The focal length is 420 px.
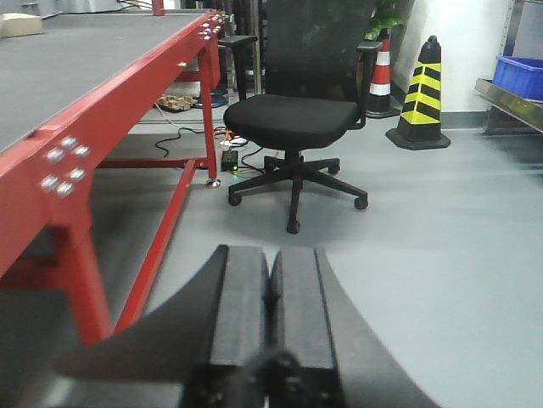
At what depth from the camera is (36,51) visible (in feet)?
3.426

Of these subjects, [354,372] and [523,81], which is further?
[523,81]

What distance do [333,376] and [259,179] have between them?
1.812m

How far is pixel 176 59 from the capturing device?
3.987ft

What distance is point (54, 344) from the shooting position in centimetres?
118.0

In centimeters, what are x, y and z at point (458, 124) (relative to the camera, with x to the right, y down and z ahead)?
(121.5, -37.5, 262.1)

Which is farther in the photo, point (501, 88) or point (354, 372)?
point (501, 88)

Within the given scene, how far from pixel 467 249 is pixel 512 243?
0.606ft

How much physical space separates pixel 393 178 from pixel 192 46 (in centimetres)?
118.6

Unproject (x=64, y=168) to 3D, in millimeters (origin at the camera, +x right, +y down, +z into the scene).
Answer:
(-270, -22, 572)

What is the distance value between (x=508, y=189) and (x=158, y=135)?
6.461 feet

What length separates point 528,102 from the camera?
80.03 inches

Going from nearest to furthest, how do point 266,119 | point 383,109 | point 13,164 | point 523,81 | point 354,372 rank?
1. point 354,372
2. point 13,164
3. point 266,119
4. point 523,81
5. point 383,109

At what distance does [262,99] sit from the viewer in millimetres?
1784

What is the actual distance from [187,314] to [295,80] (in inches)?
72.88

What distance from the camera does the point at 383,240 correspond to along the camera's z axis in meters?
1.623

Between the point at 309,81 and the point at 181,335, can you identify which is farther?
the point at 309,81

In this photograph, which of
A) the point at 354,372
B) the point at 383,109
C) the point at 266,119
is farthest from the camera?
the point at 383,109

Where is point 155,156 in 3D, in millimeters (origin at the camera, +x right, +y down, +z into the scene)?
(-598, -157, 2342)

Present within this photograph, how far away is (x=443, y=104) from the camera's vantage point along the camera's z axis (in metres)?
2.555

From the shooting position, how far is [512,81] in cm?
216.3

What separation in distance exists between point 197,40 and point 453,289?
123.7 cm

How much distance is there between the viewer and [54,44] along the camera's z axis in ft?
3.756
